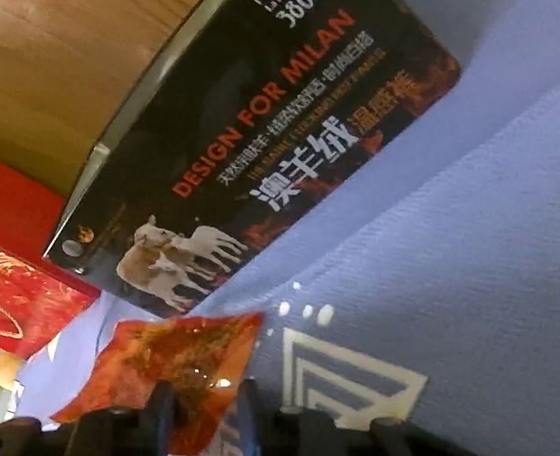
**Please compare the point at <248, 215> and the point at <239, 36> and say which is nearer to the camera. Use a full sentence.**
Looking at the point at <248, 215> and the point at <239, 36>, what sits nearer the lens is the point at <239, 36>.

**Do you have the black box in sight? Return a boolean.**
true

